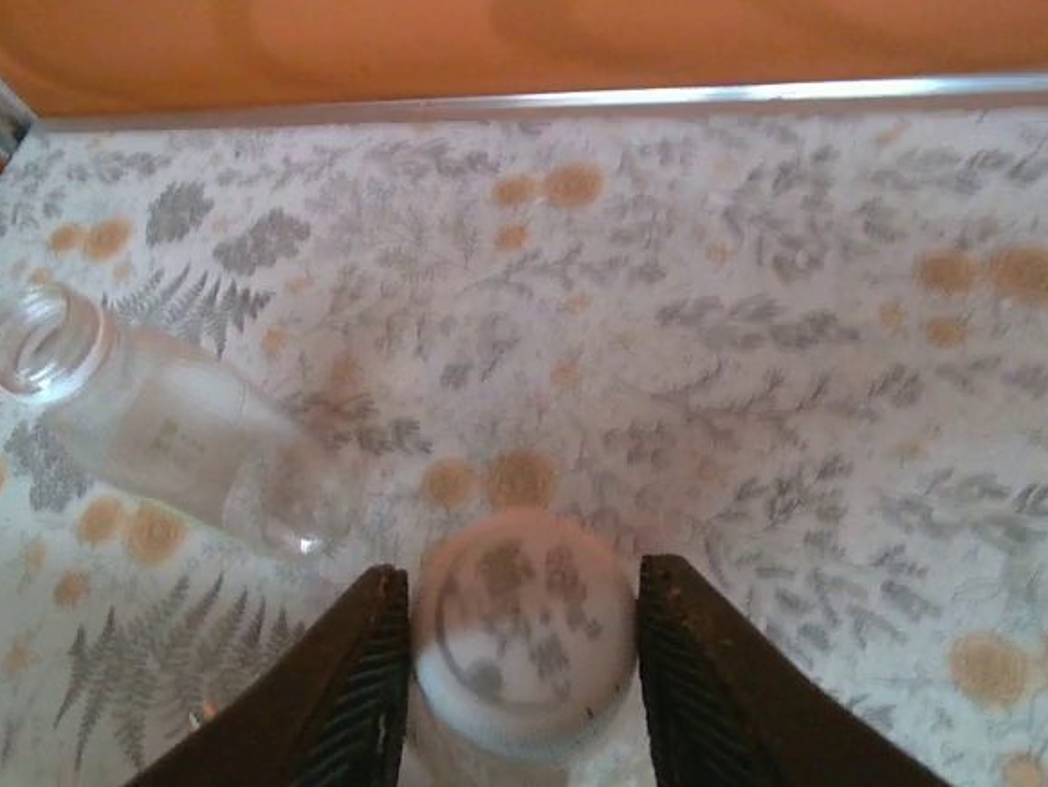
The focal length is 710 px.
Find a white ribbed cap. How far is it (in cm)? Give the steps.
Pixel: (525, 607)
Opposite edges: (413, 634), (634, 634)
Size in pixels = 634 − 413 = 221 px
Actual size ≈ 2.9 cm
Depth = focal length × actual size / size in pixels = 710 × 2.9 / 221 = 9.3 cm
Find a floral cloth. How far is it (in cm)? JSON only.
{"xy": [769, 349], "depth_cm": 37.8}
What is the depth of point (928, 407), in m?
0.346
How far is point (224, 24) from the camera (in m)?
0.534
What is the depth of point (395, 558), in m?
0.367
